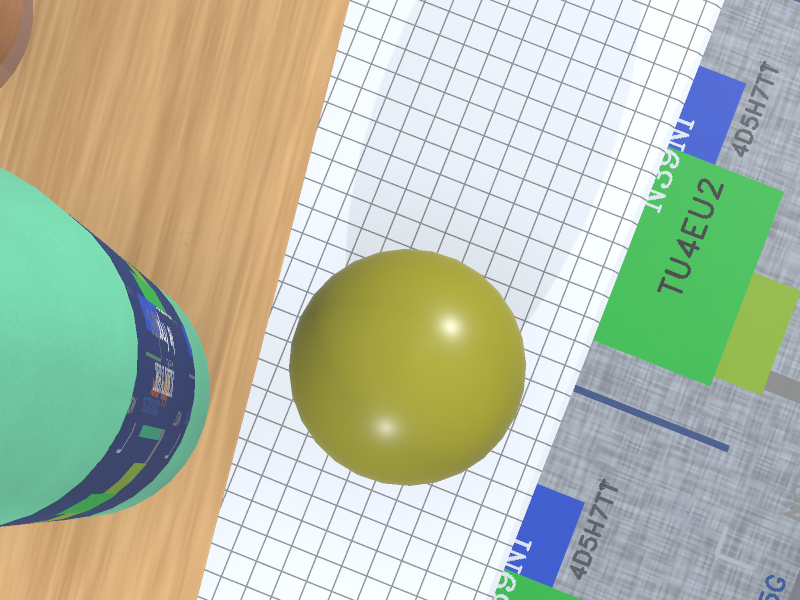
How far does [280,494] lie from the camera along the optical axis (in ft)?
1.784

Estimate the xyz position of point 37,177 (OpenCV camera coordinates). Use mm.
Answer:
(-110, -37, 553)

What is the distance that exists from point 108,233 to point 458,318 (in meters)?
0.125

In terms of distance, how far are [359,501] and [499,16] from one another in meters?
0.154

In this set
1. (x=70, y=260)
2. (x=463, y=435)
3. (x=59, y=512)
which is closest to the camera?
(x=70, y=260)

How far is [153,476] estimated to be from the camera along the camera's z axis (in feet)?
1.633

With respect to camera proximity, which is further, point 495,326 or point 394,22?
point 394,22

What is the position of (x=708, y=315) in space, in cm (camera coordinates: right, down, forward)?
(24.5, 1.2, 144.6)

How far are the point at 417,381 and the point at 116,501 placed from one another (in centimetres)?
8.7

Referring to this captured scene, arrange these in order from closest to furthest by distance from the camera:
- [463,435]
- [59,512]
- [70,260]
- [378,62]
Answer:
[70,260] → [59,512] → [463,435] → [378,62]

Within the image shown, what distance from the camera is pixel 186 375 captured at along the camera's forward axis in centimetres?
48.7

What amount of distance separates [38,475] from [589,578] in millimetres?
1108

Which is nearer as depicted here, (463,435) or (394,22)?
(463,435)

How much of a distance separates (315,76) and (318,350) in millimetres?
104

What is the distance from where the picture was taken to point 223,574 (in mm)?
541

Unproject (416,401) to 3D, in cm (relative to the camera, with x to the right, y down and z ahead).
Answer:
(0.4, 2.7, 48.2)

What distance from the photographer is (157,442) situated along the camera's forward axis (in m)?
0.461

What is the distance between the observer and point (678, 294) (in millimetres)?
1447

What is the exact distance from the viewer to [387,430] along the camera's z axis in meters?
0.485

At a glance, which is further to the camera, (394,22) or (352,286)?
(394,22)

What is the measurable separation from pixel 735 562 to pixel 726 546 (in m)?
0.014

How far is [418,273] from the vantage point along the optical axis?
49.4cm

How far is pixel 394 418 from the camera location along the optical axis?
483 mm
